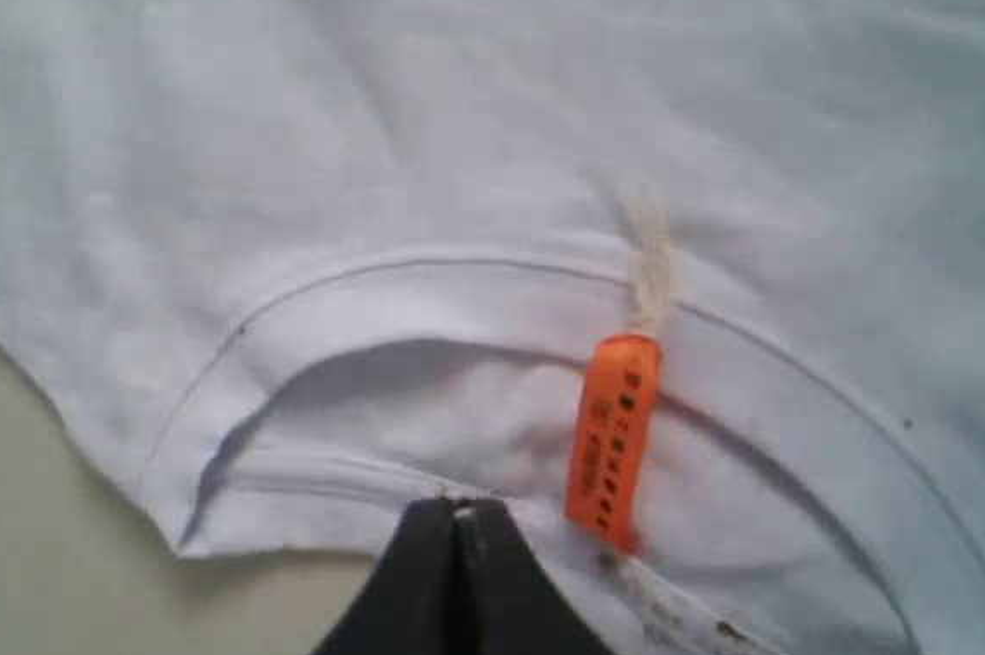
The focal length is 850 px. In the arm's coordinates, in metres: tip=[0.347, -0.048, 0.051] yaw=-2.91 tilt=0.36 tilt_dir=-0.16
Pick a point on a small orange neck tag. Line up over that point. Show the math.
Small orange neck tag: at (623, 374)
Where the gripper would land: (558, 417)
Offset right in the image ≈ 0.016 m
Offset up in the image ≈ 0.016 m
Image right, in the arm's axes = (cos(yaw), sin(yaw)) = (cos(-2.91), sin(-2.91)) = (-0.973, -0.230)
Image up, in the arm's axes = (-sin(yaw), cos(yaw)) = (0.230, -0.973)
Move = offset right × image right + offset up × image up = 0.016 × (-0.973, -0.230) + 0.016 × (0.230, -0.973) = (-0.012, -0.019) m
New position = tip + move = (0.347, -0.048) + (-0.012, -0.019) = (0.335, -0.067) m
Distance to move = √((-0.012)² + (-0.019)²) = 0.022 m
Lined up before the move (within 0.02 m)? 0.022 ≥ 0.02, so no
